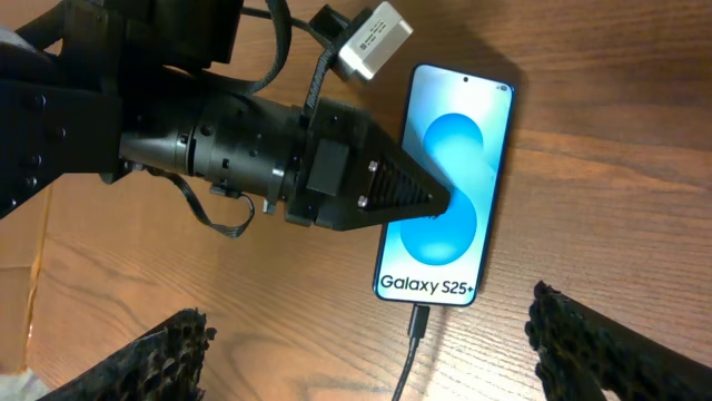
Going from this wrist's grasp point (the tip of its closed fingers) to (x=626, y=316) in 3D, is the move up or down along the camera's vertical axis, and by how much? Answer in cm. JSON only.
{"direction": "down", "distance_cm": 3.6}

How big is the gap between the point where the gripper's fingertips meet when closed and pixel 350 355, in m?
0.24

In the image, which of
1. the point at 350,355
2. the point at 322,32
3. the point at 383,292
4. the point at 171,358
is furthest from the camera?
the point at 350,355

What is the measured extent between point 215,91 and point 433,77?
0.446 feet

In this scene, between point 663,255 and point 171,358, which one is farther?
point 663,255

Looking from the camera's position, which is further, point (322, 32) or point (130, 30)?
point (322, 32)

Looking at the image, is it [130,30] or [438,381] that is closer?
[130,30]

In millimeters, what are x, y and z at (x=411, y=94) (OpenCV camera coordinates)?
(38, -69, 237)

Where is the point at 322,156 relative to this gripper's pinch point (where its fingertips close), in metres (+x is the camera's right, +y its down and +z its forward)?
(-0.015, -0.056, 0.082)

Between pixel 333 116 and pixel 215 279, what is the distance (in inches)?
12.65

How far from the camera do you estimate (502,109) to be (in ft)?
0.80

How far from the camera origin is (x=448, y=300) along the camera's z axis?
0.25m

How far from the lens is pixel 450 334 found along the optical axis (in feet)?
0.89

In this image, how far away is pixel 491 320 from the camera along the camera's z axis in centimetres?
25.8

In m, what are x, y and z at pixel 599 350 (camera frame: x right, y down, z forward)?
(0.047, 0.029, 0.068)

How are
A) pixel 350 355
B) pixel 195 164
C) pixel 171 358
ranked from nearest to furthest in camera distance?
pixel 171 358
pixel 195 164
pixel 350 355

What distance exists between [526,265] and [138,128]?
251mm

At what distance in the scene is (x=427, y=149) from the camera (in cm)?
24.1

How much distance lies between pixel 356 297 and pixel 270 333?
114mm

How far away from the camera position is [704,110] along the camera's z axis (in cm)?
20.6

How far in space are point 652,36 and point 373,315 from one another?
0.28 meters

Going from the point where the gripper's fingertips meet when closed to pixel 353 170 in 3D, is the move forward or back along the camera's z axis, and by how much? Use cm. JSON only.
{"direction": "forward", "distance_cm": 10.3}

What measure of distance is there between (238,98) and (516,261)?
21.0 centimetres

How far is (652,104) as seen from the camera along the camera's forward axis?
0.718 ft

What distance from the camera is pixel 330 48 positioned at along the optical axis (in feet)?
0.65

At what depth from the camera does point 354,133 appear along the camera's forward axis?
18.9 centimetres

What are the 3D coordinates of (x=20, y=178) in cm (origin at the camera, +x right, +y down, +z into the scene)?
(-12.7, -0.8, 13.7)
